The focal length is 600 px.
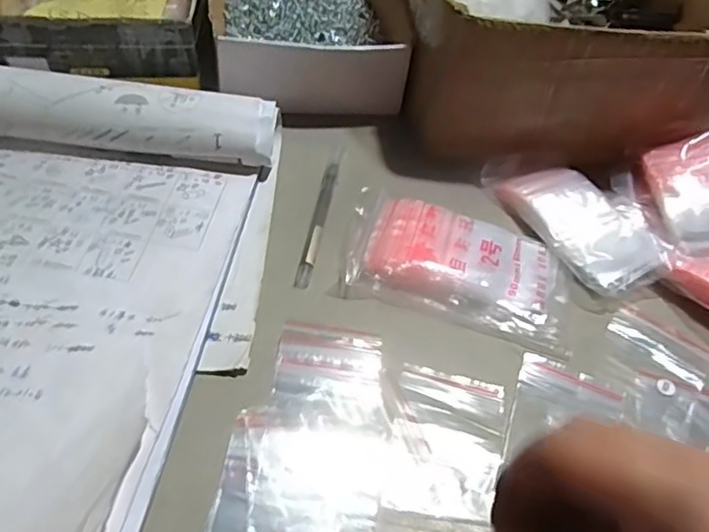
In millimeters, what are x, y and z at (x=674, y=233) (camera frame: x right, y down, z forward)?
(222, -23, 423)

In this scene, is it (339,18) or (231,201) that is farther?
(339,18)

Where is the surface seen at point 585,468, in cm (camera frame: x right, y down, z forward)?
(7.3, 6.4, 19.7)

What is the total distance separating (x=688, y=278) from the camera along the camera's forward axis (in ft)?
1.317

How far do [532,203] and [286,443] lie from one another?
24.9cm

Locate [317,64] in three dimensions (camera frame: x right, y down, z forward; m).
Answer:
(-0.029, -0.158, 0.462)

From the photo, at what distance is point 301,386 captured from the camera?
339 millimetres

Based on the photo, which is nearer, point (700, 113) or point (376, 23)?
point (700, 113)

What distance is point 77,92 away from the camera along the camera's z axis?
1.385 ft

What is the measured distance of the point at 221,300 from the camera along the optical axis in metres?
0.369

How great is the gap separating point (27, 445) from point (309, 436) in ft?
0.456

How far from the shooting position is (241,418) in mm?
321

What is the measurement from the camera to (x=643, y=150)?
1.569 ft

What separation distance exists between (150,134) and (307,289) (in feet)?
0.528

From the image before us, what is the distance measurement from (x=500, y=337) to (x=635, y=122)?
0.705ft

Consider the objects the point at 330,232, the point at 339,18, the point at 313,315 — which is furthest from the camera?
the point at 339,18

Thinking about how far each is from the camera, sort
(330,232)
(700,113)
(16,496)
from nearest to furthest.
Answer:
(16,496) < (330,232) < (700,113)

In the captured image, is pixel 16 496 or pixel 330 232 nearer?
pixel 16 496

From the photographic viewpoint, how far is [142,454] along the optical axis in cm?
30.4

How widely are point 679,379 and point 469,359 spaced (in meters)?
0.126

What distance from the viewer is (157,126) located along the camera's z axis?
0.419m

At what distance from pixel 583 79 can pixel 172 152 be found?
0.301 m

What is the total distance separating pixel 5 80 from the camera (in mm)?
417
